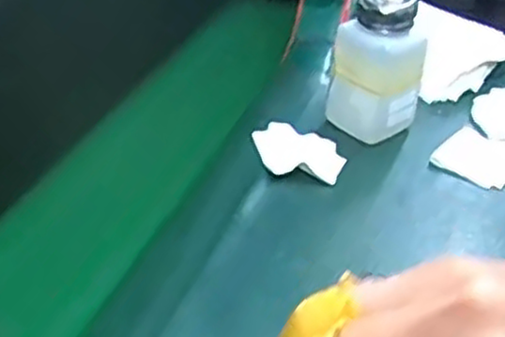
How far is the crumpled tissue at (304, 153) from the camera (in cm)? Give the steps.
Edges: (251, 134), (343, 167)
Actual size ~ 7.1 cm
Size in the image = sqrt((343 - 251)**2 + (167 - 134)**2) = 98 px
Focal length ~ 740 px
Distance = focal length * actual size / size in the image = 740 * 7.1 / 98 = 53.6 cm
